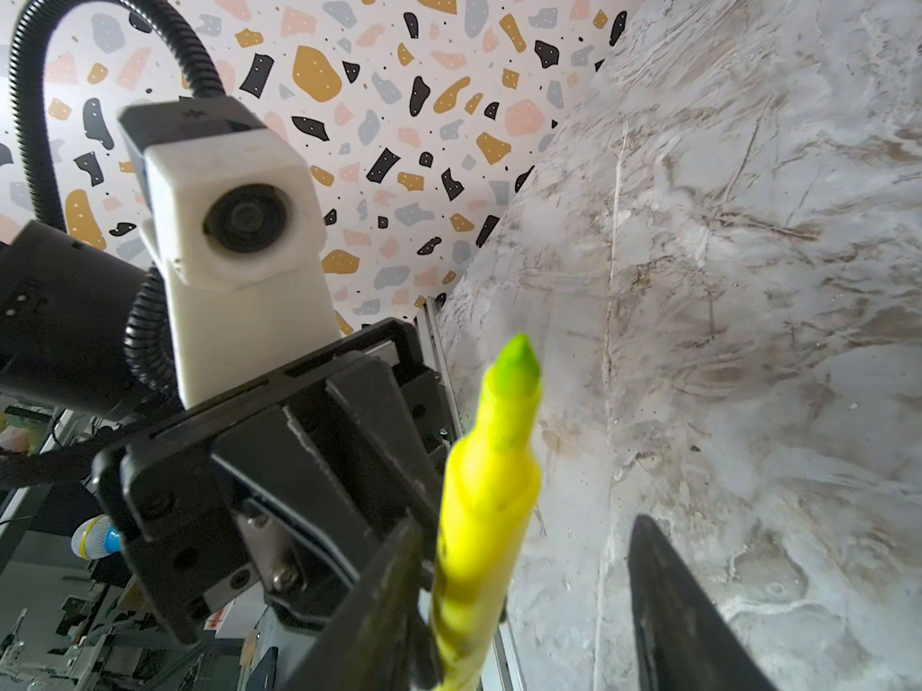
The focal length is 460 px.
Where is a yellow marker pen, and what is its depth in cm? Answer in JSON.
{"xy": [491, 472], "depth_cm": 6.3}
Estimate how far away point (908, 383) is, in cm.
21.5
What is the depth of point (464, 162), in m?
0.71
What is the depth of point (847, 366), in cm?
23.8
